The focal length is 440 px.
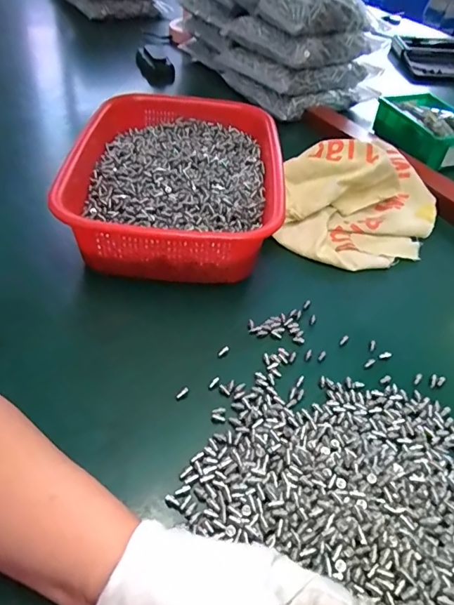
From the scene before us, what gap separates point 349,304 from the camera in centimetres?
41.8

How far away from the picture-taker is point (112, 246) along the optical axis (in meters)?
0.381

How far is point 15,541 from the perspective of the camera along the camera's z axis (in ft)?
0.678

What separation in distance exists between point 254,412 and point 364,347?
120mm

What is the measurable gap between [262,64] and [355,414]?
0.599 meters

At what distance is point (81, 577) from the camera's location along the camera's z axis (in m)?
0.198

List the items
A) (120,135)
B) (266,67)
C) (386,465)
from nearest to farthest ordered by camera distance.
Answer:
(386,465), (120,135), (266,67)

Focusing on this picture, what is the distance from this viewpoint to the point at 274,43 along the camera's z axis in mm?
652

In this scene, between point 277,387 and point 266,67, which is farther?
point 266,67

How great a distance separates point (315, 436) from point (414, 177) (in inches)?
15.29

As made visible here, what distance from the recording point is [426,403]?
13.40 inches

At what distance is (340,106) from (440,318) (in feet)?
1.551

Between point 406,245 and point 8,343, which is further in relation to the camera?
point 406,245

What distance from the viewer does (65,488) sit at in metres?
0.222

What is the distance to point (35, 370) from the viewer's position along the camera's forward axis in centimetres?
44.4

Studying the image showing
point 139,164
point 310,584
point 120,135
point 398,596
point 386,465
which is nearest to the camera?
point 310,584

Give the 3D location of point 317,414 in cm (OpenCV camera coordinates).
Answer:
(6.7, 8.3, 32.6)

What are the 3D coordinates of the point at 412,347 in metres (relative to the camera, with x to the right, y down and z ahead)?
(0.160, 0.039, 0.382)

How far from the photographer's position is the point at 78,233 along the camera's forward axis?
0.370m

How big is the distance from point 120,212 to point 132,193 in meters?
0.027

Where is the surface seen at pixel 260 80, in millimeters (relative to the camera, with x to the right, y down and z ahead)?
(52, -349, 694)

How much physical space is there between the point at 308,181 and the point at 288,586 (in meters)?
0.404

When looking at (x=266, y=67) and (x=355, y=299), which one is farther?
(x=266, y=67)
